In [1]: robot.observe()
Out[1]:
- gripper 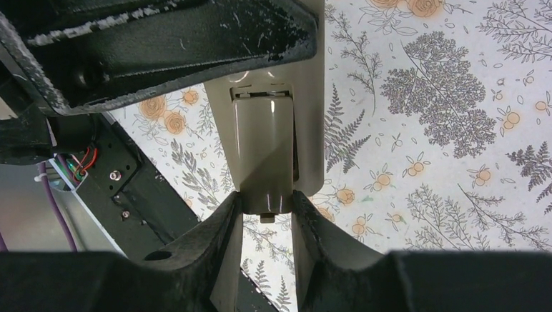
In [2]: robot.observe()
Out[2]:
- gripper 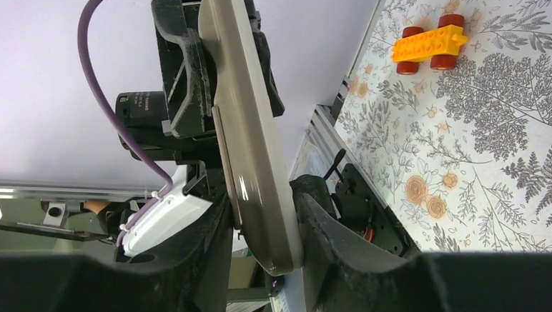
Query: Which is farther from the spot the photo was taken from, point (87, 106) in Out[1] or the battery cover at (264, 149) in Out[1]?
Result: the battery cover at (264, 149) in Out[1]
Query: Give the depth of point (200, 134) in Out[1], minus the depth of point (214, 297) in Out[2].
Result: 29.0 cm
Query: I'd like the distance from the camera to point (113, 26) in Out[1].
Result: 9.0 cm
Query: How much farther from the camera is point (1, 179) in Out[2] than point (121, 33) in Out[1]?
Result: 58.6 cm
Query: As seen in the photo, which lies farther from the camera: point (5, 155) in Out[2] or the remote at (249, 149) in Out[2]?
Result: point (5, 155) in Out[2]
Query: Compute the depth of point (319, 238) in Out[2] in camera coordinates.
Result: 8.9 cm
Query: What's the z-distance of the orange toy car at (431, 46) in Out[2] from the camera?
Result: 38.3 cm
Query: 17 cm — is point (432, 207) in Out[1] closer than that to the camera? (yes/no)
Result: no
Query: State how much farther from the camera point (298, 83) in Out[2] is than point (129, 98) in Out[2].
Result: 41.6 cm
